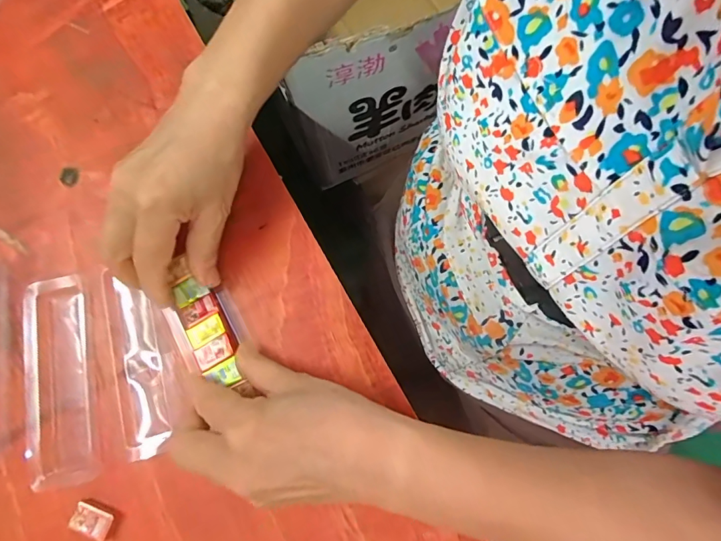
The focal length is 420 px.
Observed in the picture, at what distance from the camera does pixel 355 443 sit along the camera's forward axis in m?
0.213

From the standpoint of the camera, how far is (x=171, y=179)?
0.238 metres

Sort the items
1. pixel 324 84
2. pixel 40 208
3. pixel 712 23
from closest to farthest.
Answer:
pixel 712 23, pixel 40 208, pixel 324 84

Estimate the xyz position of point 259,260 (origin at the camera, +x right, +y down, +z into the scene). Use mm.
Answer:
(-75, -8, 314)

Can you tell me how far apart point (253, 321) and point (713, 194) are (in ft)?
0.861

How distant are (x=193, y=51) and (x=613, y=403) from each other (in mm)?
440

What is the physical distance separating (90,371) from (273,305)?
0.134 m

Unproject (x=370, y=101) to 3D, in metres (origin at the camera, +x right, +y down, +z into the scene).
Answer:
(0.012, -0.206, 0.515)

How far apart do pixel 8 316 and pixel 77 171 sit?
0.118 m

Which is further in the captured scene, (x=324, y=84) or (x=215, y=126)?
(x=324, y=84)

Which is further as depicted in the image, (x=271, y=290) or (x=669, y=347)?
(x=271, y=290)

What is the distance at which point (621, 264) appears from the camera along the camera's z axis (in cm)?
19.7

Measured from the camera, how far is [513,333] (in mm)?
309

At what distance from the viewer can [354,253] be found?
3.169 feet

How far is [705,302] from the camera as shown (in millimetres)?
165

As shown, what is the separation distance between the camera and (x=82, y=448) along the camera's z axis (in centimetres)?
28.3

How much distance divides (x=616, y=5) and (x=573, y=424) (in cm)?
29.6

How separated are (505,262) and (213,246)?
20.0 cm

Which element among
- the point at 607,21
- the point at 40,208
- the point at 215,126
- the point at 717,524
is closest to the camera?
the point at 607,21

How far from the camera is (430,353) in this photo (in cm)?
37.8

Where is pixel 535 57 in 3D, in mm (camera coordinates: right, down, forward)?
(80, -97, 192)

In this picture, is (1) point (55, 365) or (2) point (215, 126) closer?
(2) point (215, 126)

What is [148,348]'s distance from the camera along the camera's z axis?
0.970ft
